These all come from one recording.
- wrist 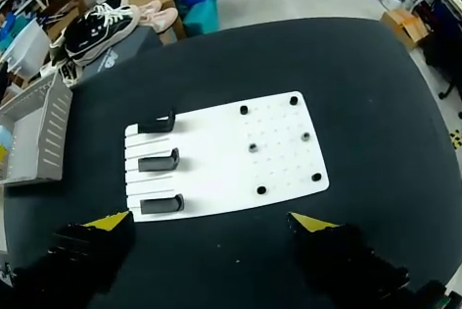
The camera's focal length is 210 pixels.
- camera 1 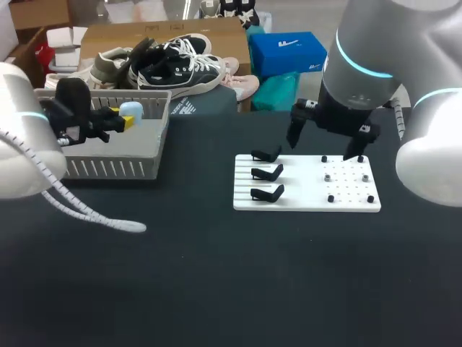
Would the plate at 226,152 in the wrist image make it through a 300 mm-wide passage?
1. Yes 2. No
1.

